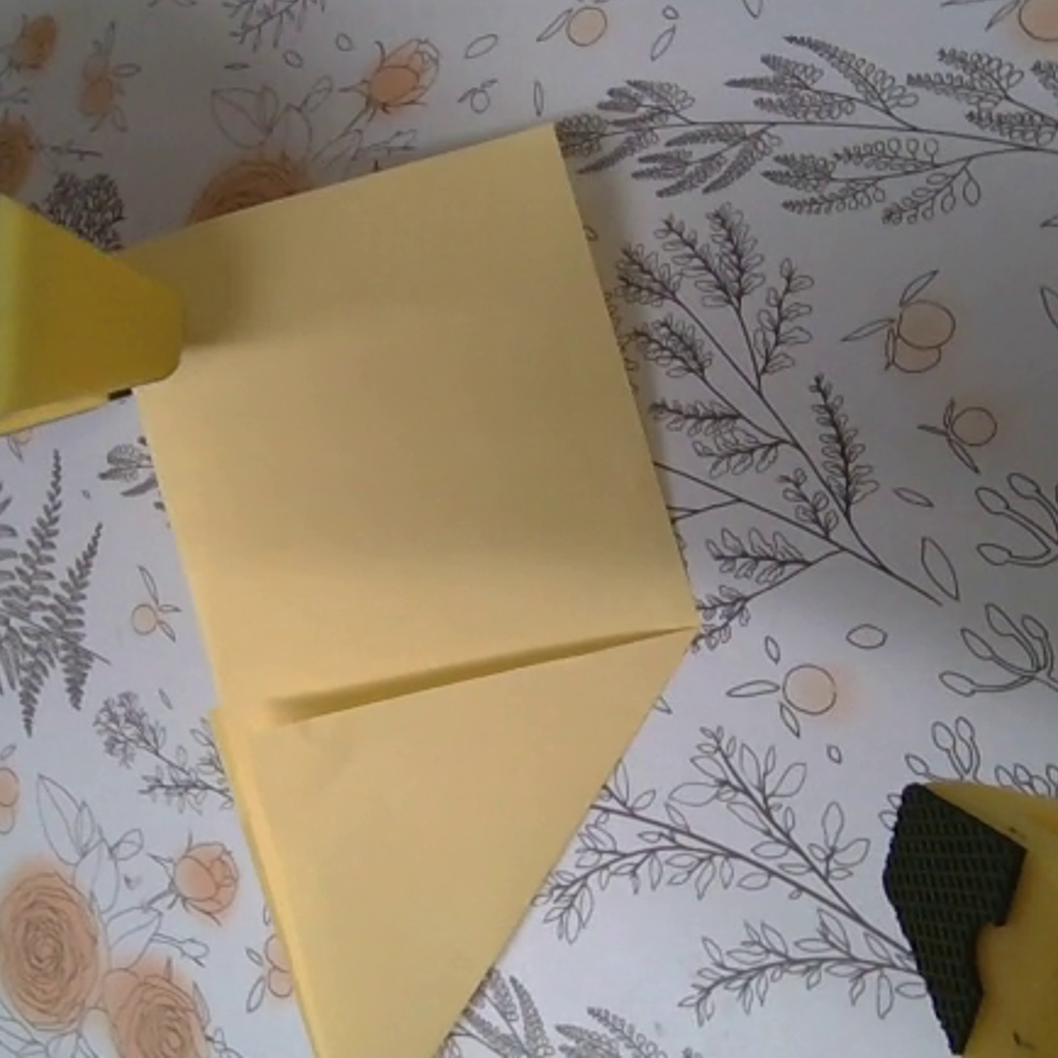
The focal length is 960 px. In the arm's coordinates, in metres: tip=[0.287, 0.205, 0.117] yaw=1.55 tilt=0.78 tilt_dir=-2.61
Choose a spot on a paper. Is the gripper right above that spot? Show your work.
Paper: at (405, 471)
Spot straight below the gripper: (668, 750)
Error right in the picture ≈ -0.047 m
Error up in the picture ≈ 0.057 m
Picture right, in the arm's axes = (cos(yaw), sin(yaw)) = (cos(1.55), sin(1.55)) = (0.021, 1.000)
Picture up, in the arm's axes = (-sin(yaw), cos(yaw)) = (-1.000, 0.021)
Move = error right * picture right + error up * picture up = -0.047 * (0.021, 1.000) + 0.057 * (-1.000, 0.021) = (-0.058, -0.046) m
Target = tip + move = (0.287, 0.205) + (-0.058, -0.046) = (0.229, 0.159) m
Distance to move = sqrt((-0.058)^2 + (-0.046)^2) = 0.074 m
Lined up (within 0.02 m)? 0.074 >= 0.02, so no
